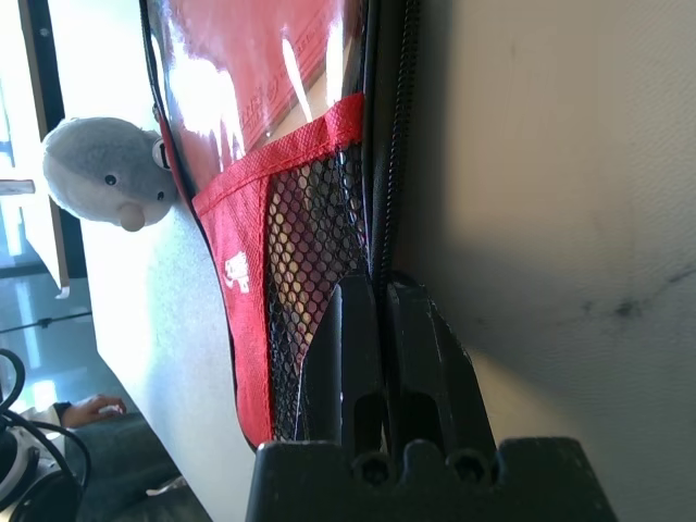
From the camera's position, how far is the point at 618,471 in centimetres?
9.4

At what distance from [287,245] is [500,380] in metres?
0.078

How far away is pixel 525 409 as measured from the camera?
0.362 feet

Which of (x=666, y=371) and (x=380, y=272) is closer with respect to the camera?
(x=666, y=371)

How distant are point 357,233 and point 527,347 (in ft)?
0.181

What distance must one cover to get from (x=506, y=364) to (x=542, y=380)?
0.033 feet

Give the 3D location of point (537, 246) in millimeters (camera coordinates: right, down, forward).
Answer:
(47, -4, 103)

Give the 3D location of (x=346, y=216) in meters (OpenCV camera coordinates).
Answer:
(0.001, -0.013, 0.129)

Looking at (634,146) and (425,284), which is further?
(425,284)

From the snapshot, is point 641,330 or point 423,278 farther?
point 423,278

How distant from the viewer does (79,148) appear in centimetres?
26.0

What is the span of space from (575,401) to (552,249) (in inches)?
1.43

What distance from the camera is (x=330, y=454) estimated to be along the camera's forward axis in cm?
6.2

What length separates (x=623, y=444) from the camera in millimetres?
93

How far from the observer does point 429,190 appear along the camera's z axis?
128 millimetres

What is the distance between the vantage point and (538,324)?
10.6cm

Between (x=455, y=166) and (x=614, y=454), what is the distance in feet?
0.260

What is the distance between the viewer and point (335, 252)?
0.133 metres

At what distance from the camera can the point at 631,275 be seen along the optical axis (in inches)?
3.45

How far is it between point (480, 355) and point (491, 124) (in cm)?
6.3

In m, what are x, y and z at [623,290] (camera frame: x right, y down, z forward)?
(0.059, 0.006, 0.089)
